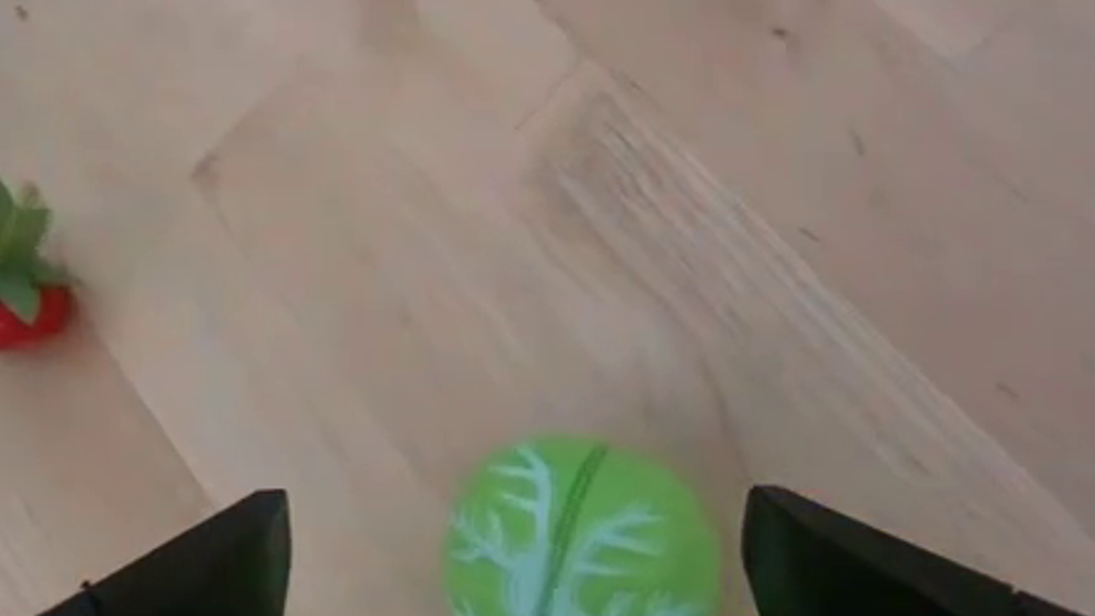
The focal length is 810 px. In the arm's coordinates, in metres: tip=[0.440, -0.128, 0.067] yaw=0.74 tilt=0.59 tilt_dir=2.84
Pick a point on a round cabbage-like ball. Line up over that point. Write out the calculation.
Round cabbage-like ball: at (584, 564)
Going straight down, the gripper lands at: (558, 515)
Error right in the picture ~ 0.004 m
Error up in the picture ~ -0.008 m
Picture right, in the arm's axes = (cos(yaw), sin(yaw)) = (cos(0.74), sin(0.74)) = (0.738, 0.674)
Picture up, in the arm's axes = (-sin(yaw), cos(yaw)) = (-0.674, 0.738)
Move = error right * picture right + error up * picture up = 0.004 * (0.738, 0.674) + (-0.008) * (-0.674, 0.738) = (0.008, -0.003) m
Target = tip + move = (0.440, -0.128) + (0.008, -0.003) = (0.448, -0.131) m
Distance to move = sqrt(0.008**2 + (-0.003)**2) = 0.009 m
Lined up before moving (within 0.02 m)? 0.009 < 0.02, so yes
